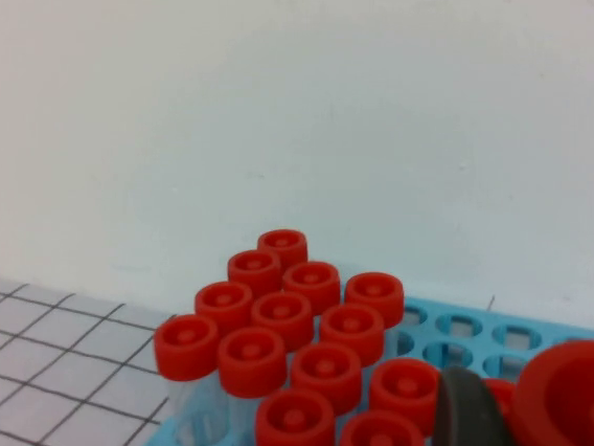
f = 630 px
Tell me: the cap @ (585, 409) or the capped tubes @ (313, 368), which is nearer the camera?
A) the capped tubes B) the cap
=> B
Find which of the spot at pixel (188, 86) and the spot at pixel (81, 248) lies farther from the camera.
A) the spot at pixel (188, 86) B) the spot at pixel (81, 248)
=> B
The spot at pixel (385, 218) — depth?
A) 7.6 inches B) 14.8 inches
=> B
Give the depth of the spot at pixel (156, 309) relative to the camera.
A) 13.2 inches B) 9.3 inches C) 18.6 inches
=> C
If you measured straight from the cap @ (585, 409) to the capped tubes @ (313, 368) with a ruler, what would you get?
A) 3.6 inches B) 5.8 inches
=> B
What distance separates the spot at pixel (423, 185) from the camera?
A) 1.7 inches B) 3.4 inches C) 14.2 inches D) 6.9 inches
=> C
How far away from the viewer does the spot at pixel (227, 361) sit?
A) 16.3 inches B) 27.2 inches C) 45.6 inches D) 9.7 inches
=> D
